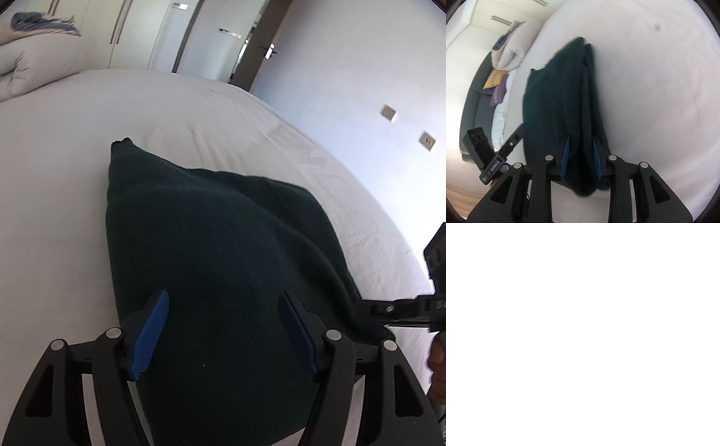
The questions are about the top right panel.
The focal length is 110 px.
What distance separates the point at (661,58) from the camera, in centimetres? 10.4 cm
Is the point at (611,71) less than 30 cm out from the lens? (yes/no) yes
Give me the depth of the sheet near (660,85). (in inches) 4.2 in
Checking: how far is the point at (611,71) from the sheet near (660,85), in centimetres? 8.7 cm
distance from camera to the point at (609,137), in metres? 0.145 m
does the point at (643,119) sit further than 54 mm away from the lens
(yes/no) yes
